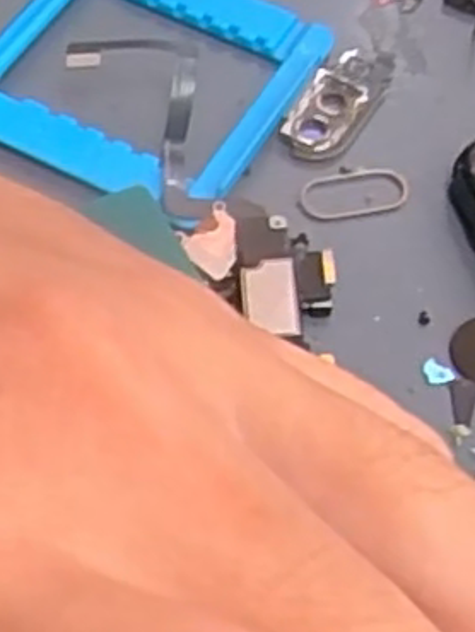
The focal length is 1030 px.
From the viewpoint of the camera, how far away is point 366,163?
24.3cm

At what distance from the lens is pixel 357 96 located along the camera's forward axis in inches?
9.90

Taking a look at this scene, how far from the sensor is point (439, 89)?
0.259 m

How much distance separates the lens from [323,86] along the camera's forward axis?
0.829ft

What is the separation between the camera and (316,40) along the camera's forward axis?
0.259 meters

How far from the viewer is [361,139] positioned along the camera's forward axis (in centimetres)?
24.6

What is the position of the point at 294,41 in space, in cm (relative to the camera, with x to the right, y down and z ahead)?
(1.3, -6.6, 25.9)

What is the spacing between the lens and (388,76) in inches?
10.20

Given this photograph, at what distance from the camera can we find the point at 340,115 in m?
0.249

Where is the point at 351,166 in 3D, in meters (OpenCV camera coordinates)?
(0.026, -0.034, 0.243)

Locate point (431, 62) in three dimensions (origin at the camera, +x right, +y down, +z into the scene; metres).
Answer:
(0.047, -0.062, 0.265)

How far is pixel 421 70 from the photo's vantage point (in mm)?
261

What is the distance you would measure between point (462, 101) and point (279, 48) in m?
0.046
